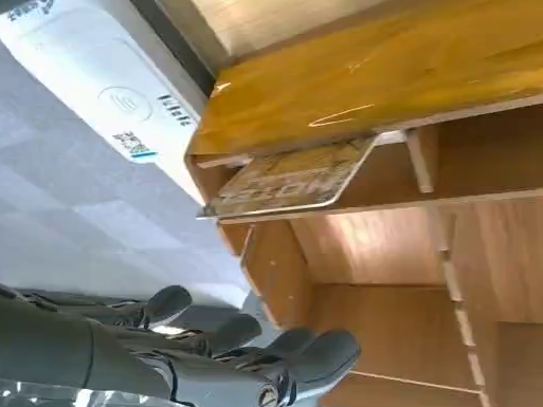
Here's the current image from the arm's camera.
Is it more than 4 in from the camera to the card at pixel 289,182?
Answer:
yes
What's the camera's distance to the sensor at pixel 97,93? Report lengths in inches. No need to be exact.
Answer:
10 in or so.
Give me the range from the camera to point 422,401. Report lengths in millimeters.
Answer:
That's 243 mm.
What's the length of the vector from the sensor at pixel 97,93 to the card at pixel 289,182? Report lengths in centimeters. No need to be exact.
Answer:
The distance is about 15 cm.
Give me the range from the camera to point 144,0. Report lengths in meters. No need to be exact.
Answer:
0.21 m.
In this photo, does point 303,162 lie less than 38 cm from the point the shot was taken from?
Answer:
yes
